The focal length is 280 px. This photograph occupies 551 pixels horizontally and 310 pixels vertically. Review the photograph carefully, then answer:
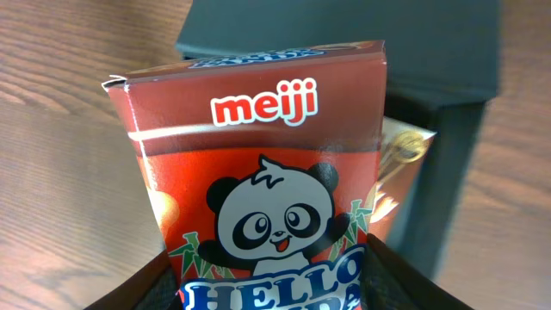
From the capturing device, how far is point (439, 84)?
16.3 centimetres

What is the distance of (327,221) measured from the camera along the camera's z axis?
7.3cm

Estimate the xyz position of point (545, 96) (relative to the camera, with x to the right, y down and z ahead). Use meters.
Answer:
(0.217, -0.046, 0.220)

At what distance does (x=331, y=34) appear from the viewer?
0.176m

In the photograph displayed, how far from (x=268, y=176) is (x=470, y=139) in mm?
237

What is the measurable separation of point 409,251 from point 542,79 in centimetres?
17.7

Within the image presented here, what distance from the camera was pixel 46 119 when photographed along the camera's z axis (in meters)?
0.317

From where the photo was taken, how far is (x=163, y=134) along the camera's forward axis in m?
0.063

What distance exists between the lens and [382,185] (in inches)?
9.13

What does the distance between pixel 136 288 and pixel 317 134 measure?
2.12 inches

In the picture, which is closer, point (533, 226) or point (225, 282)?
point (225, 282)

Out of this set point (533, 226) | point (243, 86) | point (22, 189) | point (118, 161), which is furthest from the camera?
point (22, 189)

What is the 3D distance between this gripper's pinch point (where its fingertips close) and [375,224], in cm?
16.8

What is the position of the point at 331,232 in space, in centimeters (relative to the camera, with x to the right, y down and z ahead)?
(1.6, 2.1, 7.5)

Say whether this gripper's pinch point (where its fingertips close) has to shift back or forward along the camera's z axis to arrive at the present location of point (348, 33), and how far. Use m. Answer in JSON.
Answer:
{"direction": "forward", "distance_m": 0.080}

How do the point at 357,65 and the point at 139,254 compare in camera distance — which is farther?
the point at 139,254

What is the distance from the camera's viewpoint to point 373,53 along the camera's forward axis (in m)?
0.063

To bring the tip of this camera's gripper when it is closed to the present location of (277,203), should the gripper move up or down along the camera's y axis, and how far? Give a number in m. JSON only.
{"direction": "up", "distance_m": 0.022}

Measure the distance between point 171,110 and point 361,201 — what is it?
0.052 m

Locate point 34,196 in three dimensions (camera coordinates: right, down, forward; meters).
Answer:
(-0.291, 0.052, 0.336)

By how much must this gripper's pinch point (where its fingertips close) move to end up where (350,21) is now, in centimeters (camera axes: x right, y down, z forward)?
(5.0, -12.0, 8.3)

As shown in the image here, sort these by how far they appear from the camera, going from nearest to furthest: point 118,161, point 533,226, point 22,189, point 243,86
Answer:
1. point 243,86
2. point 533,226
3. point 118,161
4. point 22,189

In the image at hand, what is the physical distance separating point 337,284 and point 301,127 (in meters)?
0.046

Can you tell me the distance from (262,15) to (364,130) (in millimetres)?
152

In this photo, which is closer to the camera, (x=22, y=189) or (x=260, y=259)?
(x=260, y=259)

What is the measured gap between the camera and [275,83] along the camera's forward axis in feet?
0.202

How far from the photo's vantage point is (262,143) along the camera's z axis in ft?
0.215
